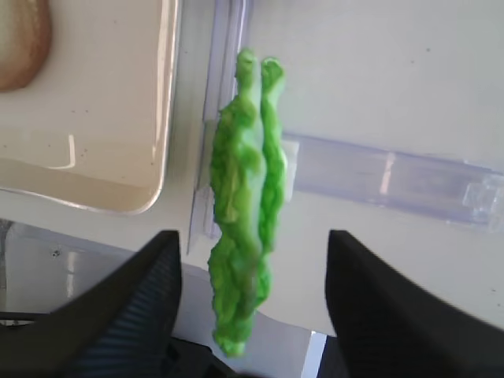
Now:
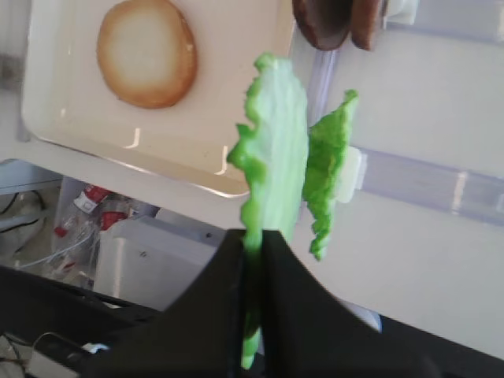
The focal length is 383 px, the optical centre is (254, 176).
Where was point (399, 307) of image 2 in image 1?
hidden
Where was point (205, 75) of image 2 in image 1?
[65, 39]
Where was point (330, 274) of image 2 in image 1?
hidden
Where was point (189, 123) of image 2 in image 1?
[55, 109]
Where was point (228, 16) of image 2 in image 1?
out of view
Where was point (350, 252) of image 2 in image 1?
[286, 264]
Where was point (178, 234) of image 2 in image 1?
hidden
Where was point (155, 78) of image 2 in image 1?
out of view
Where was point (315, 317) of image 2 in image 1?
on the gripper
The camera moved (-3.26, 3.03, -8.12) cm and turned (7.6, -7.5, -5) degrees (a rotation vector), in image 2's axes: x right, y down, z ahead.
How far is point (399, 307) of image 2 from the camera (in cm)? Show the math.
Same point in image 1: hidden, so can't triangulate
Depth ≈ 31.2 cm
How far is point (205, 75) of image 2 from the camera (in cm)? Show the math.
Same point in image 1: (65, 39)
Lens distortion: small
Without the rotation = (65, 39) rotated by (-7.6, 7.5, 5) degrees = (139, 87)
Disparity in x = 139 − 205 = -66 px
Pixels from centre = 139 − 254 = -115 px
Depth = (focal length × move right − pixels from centre × move ahead) / disparity = (383 × (-3.26) − (-115) × (-8.12)) / (-66) = (-1248.58 − 933.8) / (-66) = -2182.38 / (-66) = 33.1 cm
